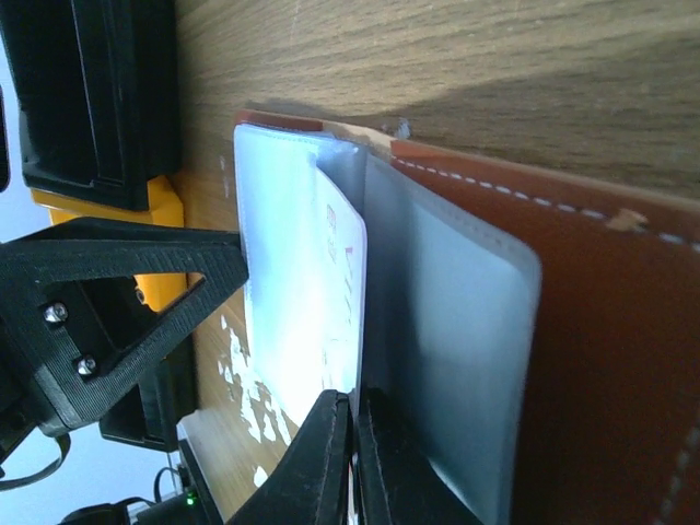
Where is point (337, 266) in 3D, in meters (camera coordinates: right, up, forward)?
(-0.004, -0.001, 0.108)

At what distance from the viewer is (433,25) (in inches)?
3.03

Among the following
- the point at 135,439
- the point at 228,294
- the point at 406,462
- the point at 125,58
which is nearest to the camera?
the point at 406,462

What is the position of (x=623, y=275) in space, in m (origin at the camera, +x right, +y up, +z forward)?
(0.037, -0.001, 0.058)

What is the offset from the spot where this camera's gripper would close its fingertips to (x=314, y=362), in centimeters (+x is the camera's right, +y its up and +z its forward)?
(-1.2, 0.1, 4.2)

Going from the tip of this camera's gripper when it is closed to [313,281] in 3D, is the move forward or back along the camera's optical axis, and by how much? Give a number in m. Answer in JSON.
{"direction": "forward", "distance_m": 0.033}

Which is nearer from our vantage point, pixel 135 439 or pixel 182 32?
pixel 182 32

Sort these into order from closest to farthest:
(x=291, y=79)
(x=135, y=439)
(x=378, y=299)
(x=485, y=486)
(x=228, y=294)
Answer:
(x=485, y=486) < (x=378, y=299) < (x=291, y=79) < (x=228, y=294) < (x=135, y=439)

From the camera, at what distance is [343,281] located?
0.103 m

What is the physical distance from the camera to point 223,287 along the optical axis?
0.156 metres

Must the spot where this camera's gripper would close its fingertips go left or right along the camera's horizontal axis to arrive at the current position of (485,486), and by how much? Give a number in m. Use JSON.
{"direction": "right", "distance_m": 0.025}

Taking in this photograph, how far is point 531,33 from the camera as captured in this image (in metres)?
0.062

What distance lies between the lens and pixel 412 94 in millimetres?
85

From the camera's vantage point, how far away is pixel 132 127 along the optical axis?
210mm

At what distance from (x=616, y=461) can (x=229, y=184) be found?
171 mm

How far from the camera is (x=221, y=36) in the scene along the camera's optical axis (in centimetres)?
16.5

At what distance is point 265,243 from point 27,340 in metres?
0.081

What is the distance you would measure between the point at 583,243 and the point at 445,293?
27mm

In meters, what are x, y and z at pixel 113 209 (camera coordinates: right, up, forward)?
(-0.133, 0.031, 0.236)

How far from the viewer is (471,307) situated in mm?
77

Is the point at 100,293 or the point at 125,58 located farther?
the point at 125,58

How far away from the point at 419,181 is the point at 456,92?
0.019 meters

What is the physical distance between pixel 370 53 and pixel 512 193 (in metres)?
0.047

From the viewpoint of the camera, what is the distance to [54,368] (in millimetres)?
139

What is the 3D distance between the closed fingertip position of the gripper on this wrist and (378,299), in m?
0.027

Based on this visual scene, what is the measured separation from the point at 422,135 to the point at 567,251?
1.43 inches

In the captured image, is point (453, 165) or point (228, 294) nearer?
point (453, 165)
